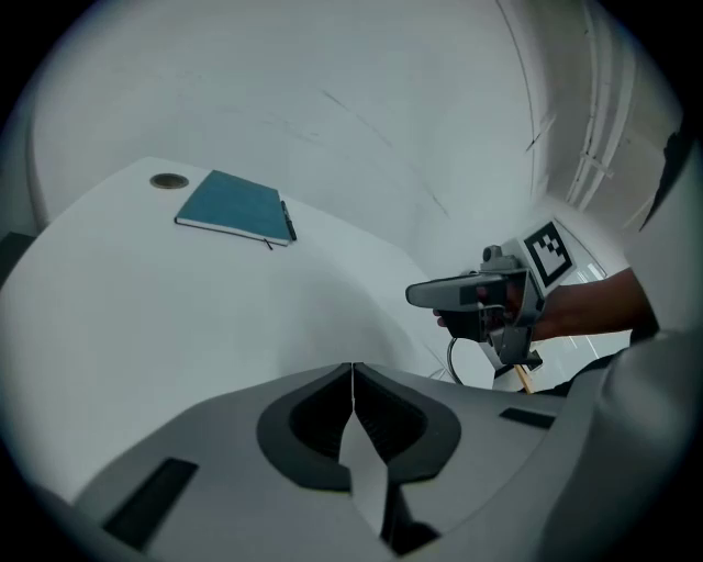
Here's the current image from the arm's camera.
Q: closest to cam between the notebook located at x=233, y=206 and the pen located at x=287, y=220?
A: The notebook.
Q: Please report how much more distance separates the camera from the point at x=479, y=214 than from the point at x=361, y=369. [inches]
A: 39.3 inches.
Q: Tell me how far into the scene the point at x=336, y=177 sits, measured from the camera. [inches]
A: 22.2 inches.
Q: Compute the norm of the vector from the point at x=282, y=353 to the point at x=268, y=243. [inches]
A: 6.0 inches.
Q: Find the depth of the point at x=268, y=243. [inches]
A: 8.4 inches.
